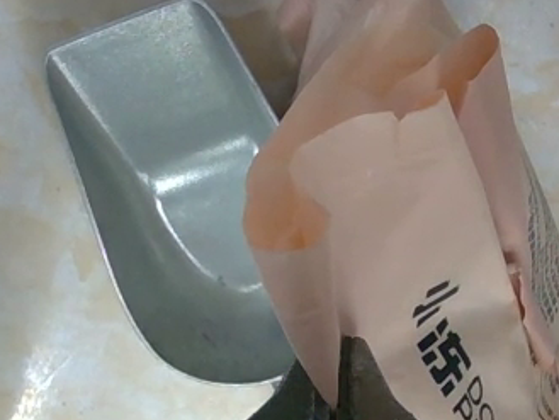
Looking at this photo, what's the depth of the surface at (479, 118)? No need to be exact.
Answer: 154 mm
Checking: how far is the surface at (259, 220) from my camera right now? No need to be exact.
Answer: 128 mm
Which is further off, the surface at (192, 22) or the surface at (135, 220)?
Answer: The surface at (135, 220)
From this vantage point, how far off is the surface at (11, 45)? No need to be exact.
Answer: 256 mm
What's the depth of the surface at (16, 267) in this frame? No need to be exact.
Answer: 294 mm
From the viewpoint of this shot, is the surface at (264, 94) under 700 mm away?
Answer: Yes
